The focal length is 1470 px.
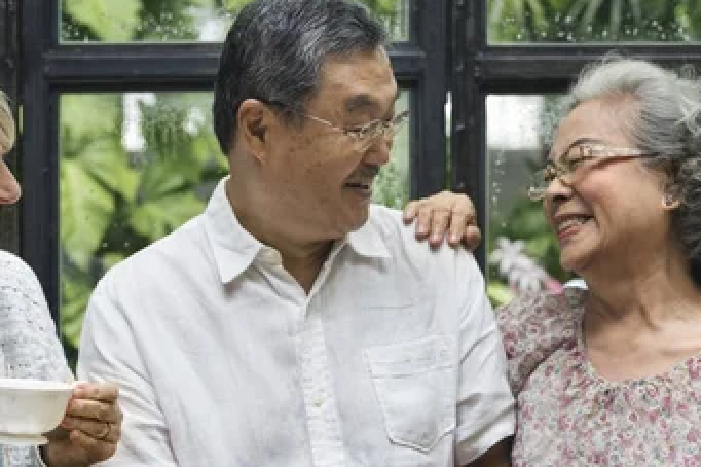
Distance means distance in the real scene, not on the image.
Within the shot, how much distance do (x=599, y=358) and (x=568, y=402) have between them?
10 cm

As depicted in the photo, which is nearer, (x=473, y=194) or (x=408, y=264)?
(x=408, y=264)

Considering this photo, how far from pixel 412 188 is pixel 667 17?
0.62 meters

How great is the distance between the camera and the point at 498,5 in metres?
2.93

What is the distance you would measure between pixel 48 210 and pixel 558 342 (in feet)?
3.40

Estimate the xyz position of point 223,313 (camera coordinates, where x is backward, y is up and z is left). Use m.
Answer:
(-2.35, -0.13, 0.20)

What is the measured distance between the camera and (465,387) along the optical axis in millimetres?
2385

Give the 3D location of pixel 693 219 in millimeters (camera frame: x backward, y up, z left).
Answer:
(-2385, 22, -546)

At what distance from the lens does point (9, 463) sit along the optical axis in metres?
2.21

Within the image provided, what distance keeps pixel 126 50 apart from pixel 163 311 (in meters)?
0.73

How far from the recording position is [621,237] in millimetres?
2367

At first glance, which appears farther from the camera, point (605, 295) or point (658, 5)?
point (658, 5)

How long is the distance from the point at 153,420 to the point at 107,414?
279 mm

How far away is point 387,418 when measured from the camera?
7.66 feet

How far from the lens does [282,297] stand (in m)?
2.38

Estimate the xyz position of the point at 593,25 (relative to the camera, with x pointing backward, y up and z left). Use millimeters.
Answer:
(-2975, 413, -482)

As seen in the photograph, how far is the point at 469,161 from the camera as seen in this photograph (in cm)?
287

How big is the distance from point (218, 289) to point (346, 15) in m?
0.48

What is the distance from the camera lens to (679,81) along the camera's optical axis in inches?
97.0

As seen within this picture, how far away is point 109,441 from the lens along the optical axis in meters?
2.04

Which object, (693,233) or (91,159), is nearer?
(693,233)
